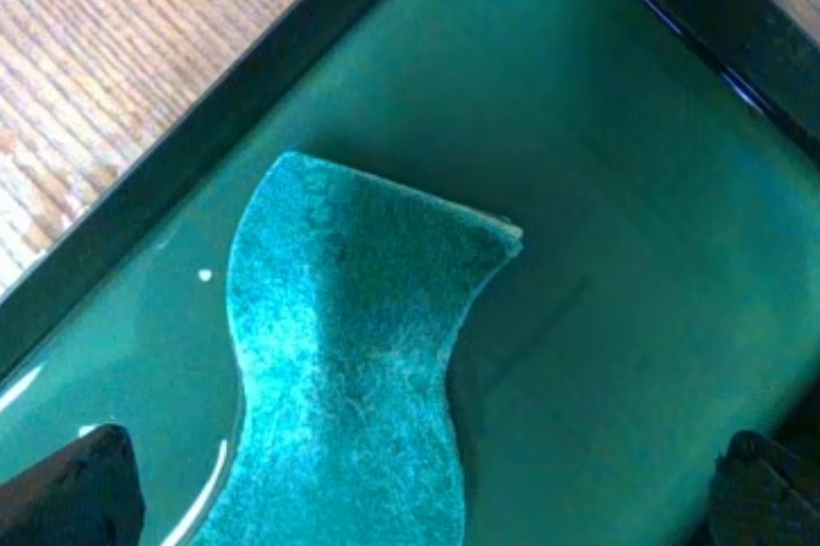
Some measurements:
Q: Compute the distance along the gripper's forward axis from the finger tips to the teal sponge at [345, 365]. Measure in meters. Use a full sentence.
A: Along where the gripper points, the separation between its tips and the teal sponge at [345, 365] is 0.085 metres.
Q: How far must I translate sideways so my jaws align with the teal sponge at [345, 365], in meters? Use a full sentence.
A: The sideways correction needed to align the end effector with the teal sponge at [345, 365] is 0.021 metres to the left.
